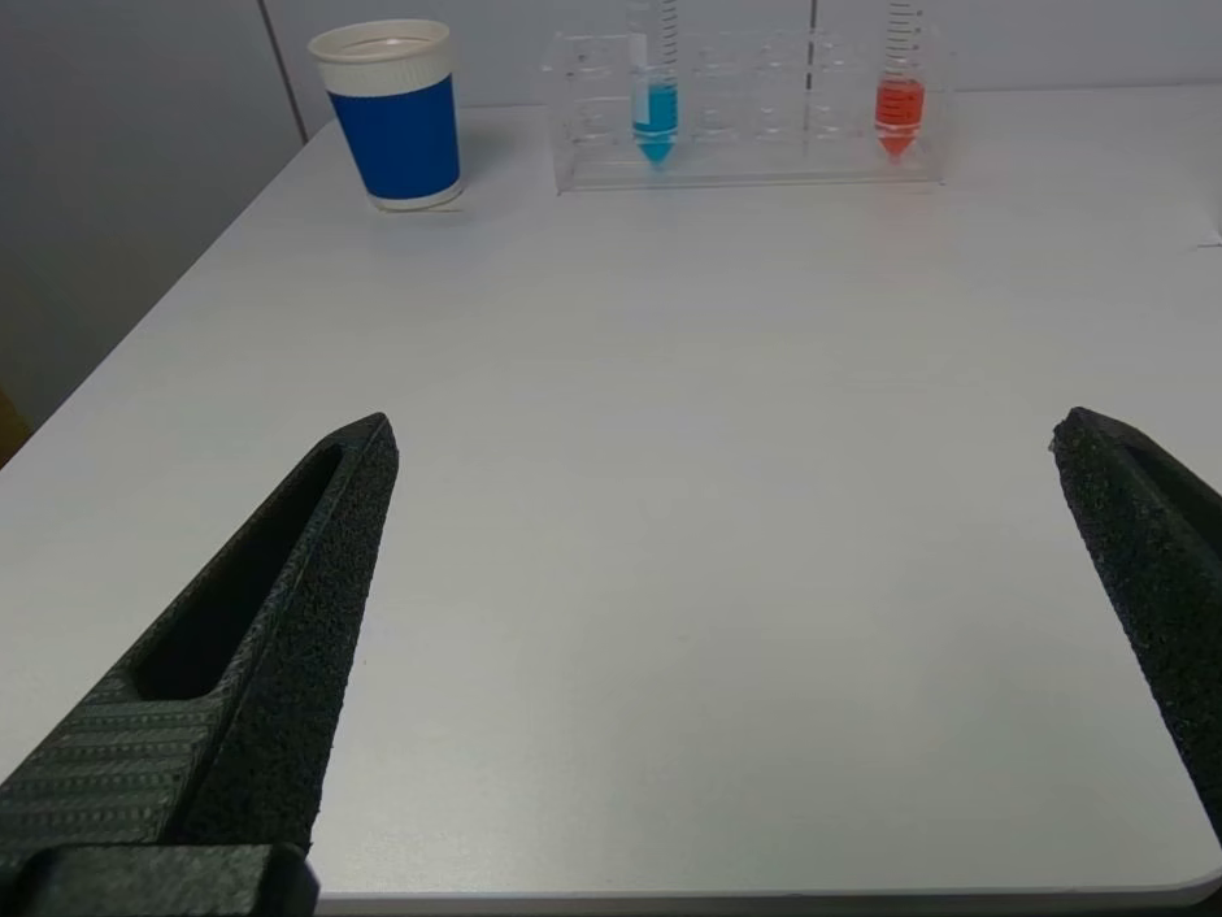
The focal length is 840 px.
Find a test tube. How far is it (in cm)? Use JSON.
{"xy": [900, 101], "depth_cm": 50.2}
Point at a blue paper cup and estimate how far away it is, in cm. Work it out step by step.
Location: (386, 60)
Opposite edges: (340, 122), (454, 108)
Span in the image = √((454 - 340)² + (122 - 108)²) = 115 px
Physical span ≈ 6.5 cm
Depth = focal length · physical span / span in the image = 840 · 6.5 / 115 = 47.5 cm
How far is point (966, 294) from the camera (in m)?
0.421
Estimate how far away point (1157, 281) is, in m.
0.426
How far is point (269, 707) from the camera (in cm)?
7.9
